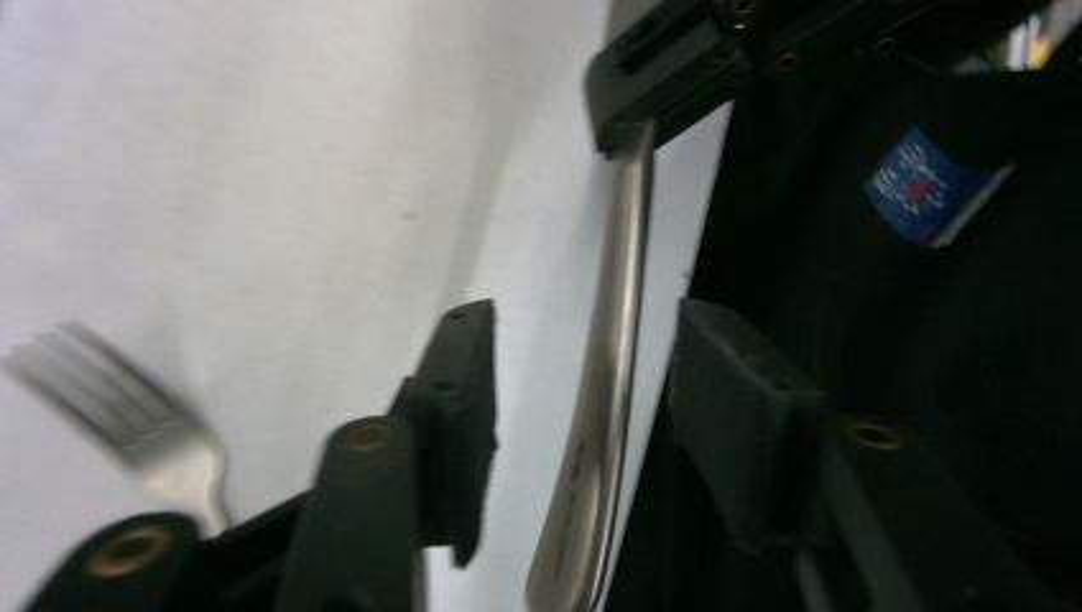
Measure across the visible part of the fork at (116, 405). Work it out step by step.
True span ≈ 7.1 cm
Edge pixels: (36, 336), (220, 494)
Apparent span = √((220 - 36)² + (494 - 336)²) = 243 px
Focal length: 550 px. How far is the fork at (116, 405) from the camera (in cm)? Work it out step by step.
Distance from the camera = focal length × true span / apparent span = 550 × 7.1 / 243 = 16.1 cm
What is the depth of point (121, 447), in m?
0.163
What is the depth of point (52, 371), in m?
0.162
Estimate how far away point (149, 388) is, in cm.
16.6
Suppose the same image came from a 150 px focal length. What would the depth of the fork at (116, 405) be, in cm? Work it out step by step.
Distance from the camera = focal length × true span / apparent span = 150 × 7.1 / 243 = 4.4 cm
